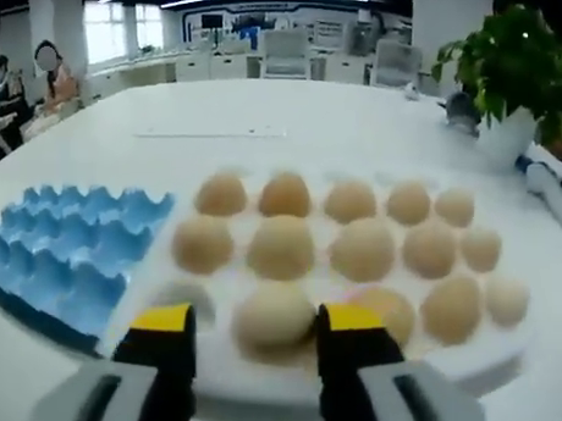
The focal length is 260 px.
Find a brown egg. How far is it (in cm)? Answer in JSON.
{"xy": [285, 195], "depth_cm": 19.2}
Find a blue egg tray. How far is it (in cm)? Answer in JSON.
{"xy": [67, 245], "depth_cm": 17.3}
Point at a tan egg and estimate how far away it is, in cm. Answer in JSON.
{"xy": [364, 248], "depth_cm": 14.7}
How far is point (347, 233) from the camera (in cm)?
15.6
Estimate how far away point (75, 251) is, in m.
0.172
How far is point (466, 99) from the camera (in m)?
0.462
